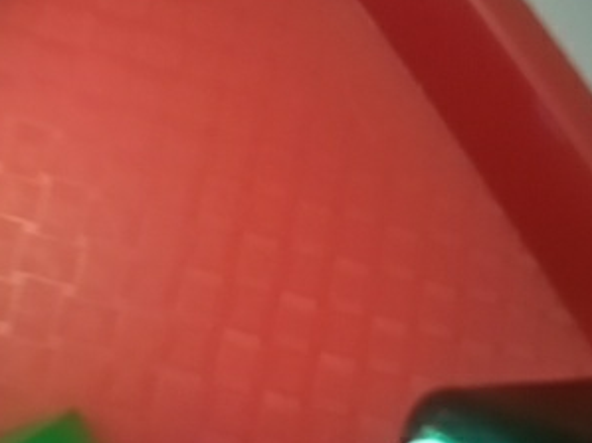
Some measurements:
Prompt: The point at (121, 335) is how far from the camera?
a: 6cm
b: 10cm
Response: b

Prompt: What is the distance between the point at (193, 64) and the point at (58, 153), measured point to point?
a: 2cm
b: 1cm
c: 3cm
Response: c

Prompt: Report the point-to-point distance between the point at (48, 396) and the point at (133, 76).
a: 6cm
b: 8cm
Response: a

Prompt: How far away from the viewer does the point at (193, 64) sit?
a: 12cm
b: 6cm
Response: a

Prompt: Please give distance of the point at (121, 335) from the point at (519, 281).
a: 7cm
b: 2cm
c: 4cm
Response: a

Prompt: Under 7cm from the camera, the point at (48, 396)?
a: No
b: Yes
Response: a

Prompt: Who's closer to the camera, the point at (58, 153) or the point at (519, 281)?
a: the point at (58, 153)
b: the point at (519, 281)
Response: a

